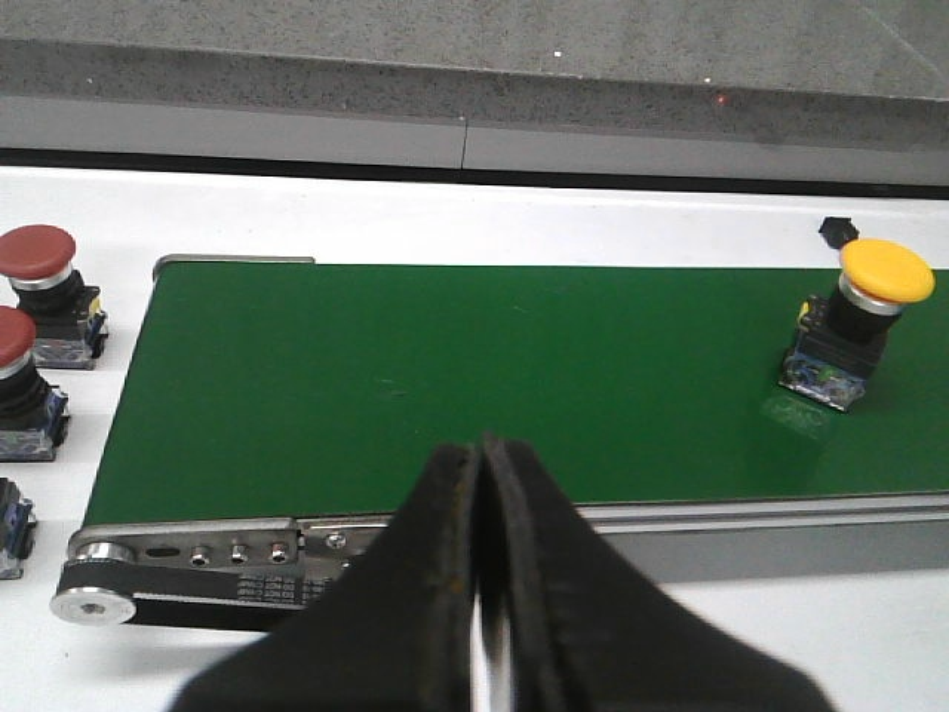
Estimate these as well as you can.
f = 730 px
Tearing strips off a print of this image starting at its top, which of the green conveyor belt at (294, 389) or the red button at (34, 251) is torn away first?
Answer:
the red button
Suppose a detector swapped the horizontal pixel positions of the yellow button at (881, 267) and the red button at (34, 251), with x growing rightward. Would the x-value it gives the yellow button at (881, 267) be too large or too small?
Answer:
too small
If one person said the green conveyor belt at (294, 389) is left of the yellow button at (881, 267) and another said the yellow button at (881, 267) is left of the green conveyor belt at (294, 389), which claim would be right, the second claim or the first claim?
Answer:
the first claim
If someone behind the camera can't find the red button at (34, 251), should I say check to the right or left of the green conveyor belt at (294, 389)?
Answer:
left
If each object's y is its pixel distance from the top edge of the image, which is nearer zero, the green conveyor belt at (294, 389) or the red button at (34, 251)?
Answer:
the red button
